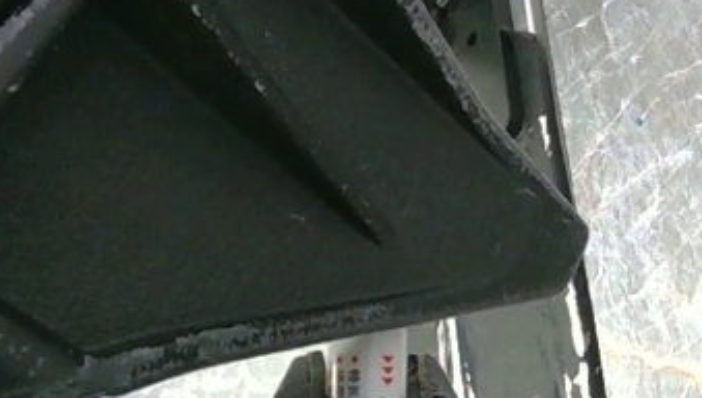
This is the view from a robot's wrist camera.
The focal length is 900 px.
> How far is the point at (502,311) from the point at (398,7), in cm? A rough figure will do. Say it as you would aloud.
Twenty-seven centimetres.
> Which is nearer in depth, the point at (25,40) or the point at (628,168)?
The point at (25,40).
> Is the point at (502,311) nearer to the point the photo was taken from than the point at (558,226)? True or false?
False.
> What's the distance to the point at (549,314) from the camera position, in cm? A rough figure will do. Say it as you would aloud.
Thirty-four centimetres.
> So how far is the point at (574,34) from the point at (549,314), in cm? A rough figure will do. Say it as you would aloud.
Eleven centimetres.
